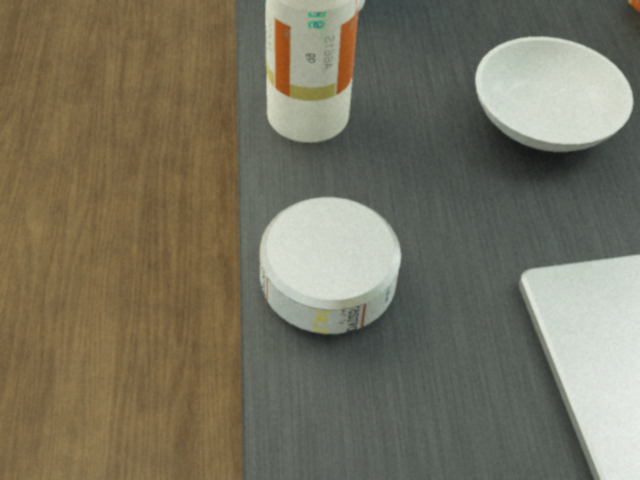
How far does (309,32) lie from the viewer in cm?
55.2

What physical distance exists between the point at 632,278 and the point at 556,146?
107 millimetres

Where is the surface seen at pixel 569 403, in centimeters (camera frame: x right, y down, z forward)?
(14.2, 9.3, 50.0)

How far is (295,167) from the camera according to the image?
61.4 centimetres

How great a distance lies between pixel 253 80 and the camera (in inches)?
26.29

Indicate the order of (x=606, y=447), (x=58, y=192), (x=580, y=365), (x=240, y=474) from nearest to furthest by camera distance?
1. (x=606, y=447)
2. (x=580, y=365)
3. (x=240, y=474)
4. (x=58, y=192)

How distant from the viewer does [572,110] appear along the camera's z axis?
65.5 centimetres

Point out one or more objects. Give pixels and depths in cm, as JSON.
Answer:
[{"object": "bowl", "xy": [553, 93], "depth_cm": 66.6}]

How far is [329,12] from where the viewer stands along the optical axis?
21.36 inches

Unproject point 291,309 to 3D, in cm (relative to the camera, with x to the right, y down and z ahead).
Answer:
(-1.7, 4.1, 51.7)

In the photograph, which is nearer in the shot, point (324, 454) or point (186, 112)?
point (324, 454)

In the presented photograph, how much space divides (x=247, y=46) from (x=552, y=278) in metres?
0.304

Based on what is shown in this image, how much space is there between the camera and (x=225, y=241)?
1555mm

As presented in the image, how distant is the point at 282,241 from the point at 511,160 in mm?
195

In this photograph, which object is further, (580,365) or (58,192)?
(58,192)

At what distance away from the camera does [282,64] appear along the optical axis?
22.88 inches

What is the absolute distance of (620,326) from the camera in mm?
529

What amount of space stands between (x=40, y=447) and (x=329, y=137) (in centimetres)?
88.2
